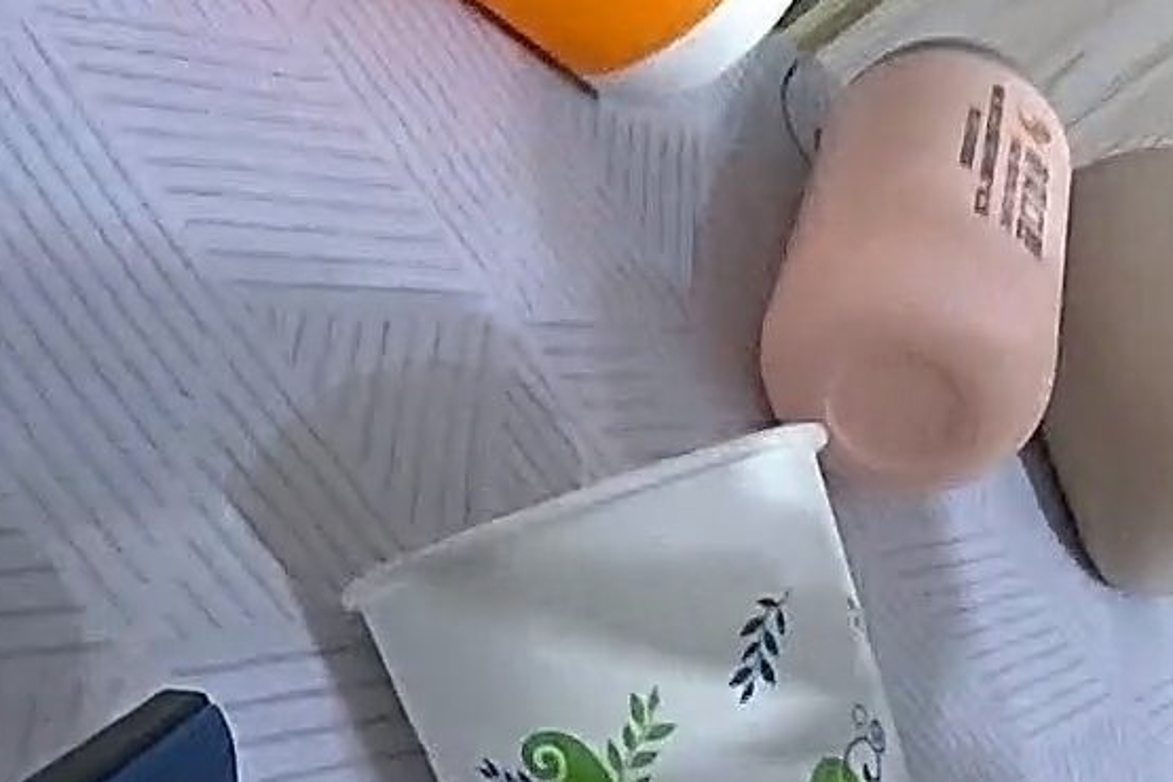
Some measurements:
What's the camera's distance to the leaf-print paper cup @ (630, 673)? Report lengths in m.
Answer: 0.173 m
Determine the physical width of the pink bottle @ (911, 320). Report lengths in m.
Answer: 0.056 m
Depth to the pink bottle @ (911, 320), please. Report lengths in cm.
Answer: 29.7 cm
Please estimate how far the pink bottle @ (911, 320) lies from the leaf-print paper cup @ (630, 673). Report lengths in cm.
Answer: 13.8 cm
